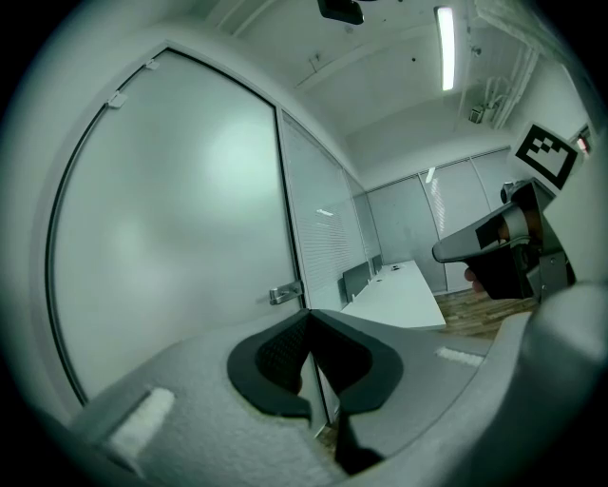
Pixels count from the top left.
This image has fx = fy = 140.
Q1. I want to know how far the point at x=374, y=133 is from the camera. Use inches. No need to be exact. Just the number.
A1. 102

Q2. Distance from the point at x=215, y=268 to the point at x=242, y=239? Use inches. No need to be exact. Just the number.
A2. 6

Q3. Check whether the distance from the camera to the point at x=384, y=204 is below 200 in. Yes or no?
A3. Yes.

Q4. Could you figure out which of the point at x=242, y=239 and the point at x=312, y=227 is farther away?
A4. point at x=312, y=227

